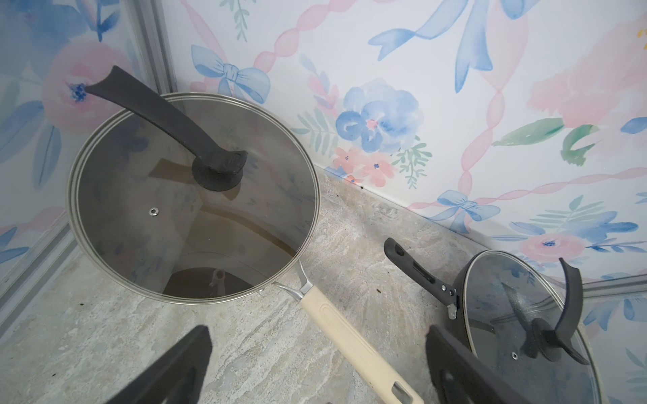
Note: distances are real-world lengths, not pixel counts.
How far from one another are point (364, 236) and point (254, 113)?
1.014ft

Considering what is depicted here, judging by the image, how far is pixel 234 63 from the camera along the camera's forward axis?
0.394 m

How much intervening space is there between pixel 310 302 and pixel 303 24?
0.363 metres

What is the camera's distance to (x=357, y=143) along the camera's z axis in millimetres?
466

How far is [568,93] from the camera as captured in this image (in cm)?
32.1

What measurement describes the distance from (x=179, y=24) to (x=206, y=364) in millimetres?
468

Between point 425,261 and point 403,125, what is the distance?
0.937 ft

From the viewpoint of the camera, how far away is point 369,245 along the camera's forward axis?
47.3cm

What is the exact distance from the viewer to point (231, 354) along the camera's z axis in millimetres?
315

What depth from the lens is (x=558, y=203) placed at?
471 millimetres

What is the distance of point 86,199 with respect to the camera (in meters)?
0.253

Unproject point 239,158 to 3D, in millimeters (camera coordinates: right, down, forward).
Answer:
(-100, -55, 282)

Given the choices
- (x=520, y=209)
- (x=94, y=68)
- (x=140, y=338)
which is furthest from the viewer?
(x=520, y=209)

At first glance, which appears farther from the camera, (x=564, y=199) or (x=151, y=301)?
(x=564, y=199)

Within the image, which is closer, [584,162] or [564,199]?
[584,162]

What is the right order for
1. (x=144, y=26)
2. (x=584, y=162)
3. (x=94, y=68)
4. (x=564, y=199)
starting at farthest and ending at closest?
1. (x=564, y=199)
2. (x=584, y=162)
3. (x=144, y=26)
4. (x=94, y=68)

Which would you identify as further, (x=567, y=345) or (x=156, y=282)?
(x=567, y=345)

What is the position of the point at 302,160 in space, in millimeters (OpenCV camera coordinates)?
(-29, -74, 394)

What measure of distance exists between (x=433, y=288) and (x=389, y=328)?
0.362 ft

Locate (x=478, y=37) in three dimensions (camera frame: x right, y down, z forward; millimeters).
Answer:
(209, -207, 295)

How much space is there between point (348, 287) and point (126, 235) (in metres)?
0.337

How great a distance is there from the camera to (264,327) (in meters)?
0.343

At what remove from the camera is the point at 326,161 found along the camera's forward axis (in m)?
0.522
